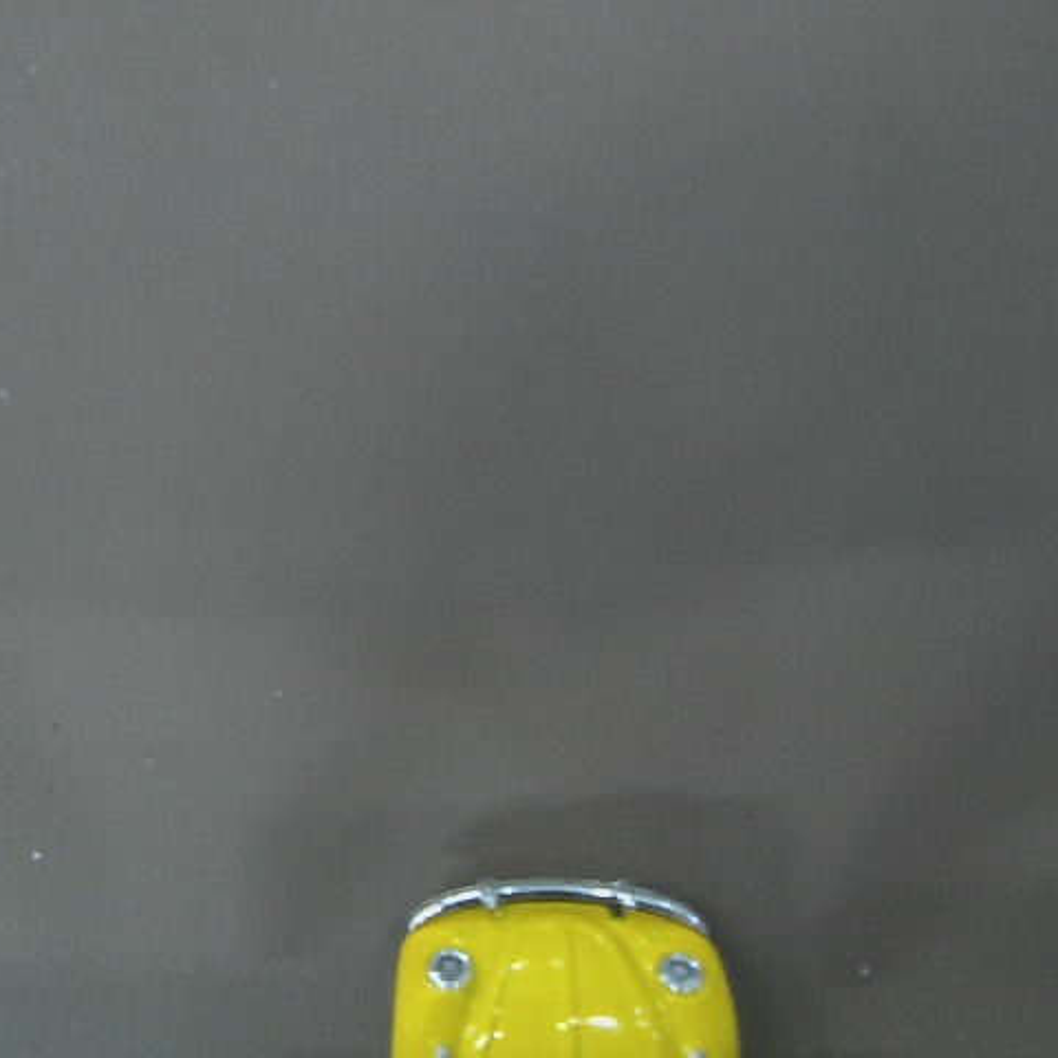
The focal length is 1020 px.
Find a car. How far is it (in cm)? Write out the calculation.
Location: (532, 968)
Edge pixels: (400, 967), (721, 967)
Apparent span = 721 − 400 = 321 px
Physical span ≈ 4.5 cm
Distance = focal length × physical span / apparent span = 1020 × 4.5 / 321 = 14.3 cm
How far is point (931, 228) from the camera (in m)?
0.148
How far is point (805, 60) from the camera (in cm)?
14.6
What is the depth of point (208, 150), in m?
0.149
